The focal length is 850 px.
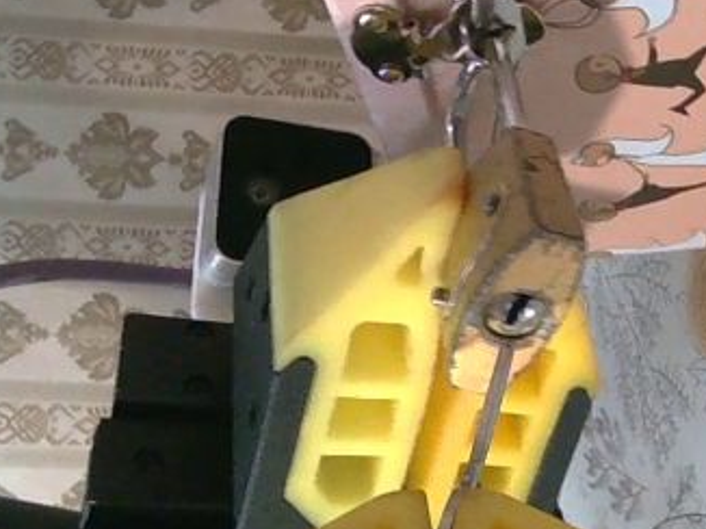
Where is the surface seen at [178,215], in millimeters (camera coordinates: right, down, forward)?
(-136, -39, 683)

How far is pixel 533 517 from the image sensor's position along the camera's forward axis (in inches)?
3.27

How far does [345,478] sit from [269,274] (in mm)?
36

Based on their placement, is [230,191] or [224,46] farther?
[224,46]

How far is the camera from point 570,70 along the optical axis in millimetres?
162

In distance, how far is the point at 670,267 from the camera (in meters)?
0.28

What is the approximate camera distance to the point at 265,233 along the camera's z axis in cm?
15.3

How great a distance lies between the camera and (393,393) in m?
0.14

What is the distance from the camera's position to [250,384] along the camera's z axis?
5.82 inches

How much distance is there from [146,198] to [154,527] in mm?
537

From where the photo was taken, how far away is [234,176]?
0.708 feet

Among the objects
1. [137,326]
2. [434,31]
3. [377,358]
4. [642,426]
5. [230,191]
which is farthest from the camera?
[642,426]

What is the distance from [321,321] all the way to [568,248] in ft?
0.13

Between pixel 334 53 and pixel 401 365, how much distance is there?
0.57 m

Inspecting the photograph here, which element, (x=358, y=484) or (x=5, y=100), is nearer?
(x=358, y=484)

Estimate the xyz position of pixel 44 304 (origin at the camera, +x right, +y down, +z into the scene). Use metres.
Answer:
(-0.239, 0.030, 0.685)

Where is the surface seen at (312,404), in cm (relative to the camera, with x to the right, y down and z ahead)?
(-0.6, 2.1, 13.2)

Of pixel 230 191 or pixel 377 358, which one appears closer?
pixel 377 358

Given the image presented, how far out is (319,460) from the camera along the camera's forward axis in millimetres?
137

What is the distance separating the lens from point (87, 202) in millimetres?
681

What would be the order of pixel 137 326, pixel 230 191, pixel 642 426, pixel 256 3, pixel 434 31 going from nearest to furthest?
1. pixel 434 31
2. pixel 137 326
3. pixel 230 191
4. pixel 642 426
5. pixel 256 3

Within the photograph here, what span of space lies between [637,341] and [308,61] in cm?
43.4

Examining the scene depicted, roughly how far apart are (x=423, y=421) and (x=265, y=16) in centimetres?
58.2
